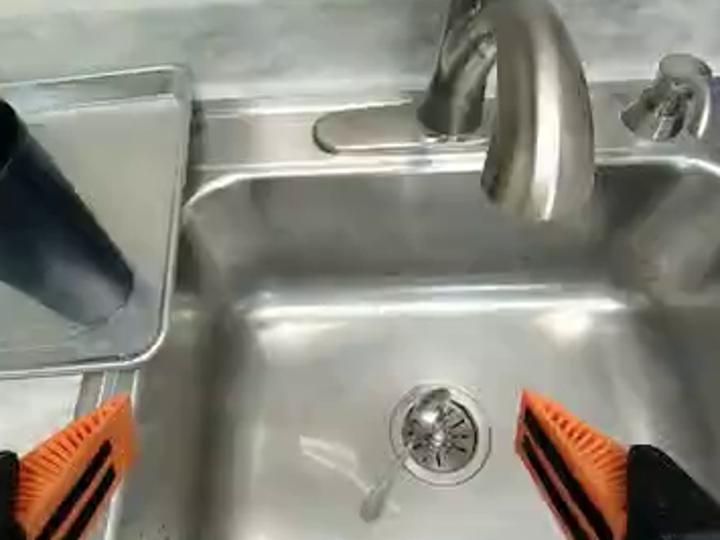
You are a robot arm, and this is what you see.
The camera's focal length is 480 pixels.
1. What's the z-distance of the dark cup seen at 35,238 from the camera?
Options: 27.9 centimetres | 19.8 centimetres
27.9 centimetres
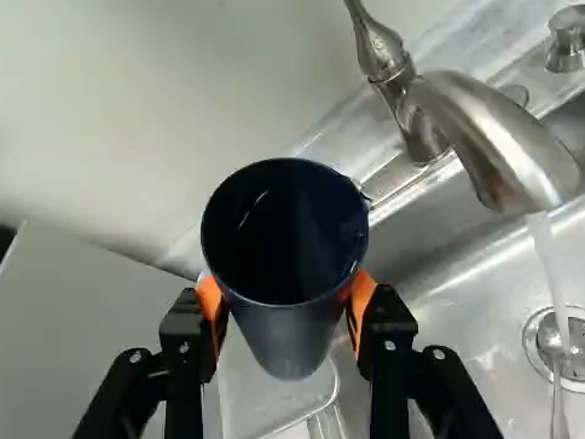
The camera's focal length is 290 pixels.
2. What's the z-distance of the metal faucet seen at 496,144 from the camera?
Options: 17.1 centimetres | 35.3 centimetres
17.1 centimetres
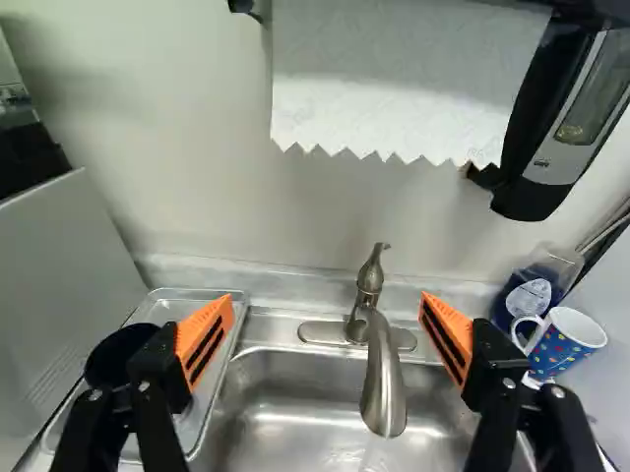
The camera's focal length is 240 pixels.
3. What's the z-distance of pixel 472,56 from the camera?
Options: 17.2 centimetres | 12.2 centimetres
17.2 centimetres
